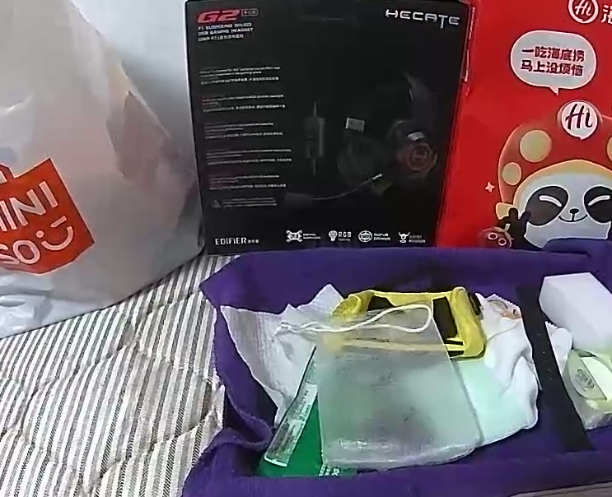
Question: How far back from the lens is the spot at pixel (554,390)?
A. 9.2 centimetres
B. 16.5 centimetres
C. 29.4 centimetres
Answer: C

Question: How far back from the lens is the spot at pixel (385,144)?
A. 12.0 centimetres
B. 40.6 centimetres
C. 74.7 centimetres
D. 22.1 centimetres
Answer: B

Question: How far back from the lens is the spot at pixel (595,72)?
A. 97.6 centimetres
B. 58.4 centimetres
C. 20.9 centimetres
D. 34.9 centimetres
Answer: D

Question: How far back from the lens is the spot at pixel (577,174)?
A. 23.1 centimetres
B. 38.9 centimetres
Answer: B

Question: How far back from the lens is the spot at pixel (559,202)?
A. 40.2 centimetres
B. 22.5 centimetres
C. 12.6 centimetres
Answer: A

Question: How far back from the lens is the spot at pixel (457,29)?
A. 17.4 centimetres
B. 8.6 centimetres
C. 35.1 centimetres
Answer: C

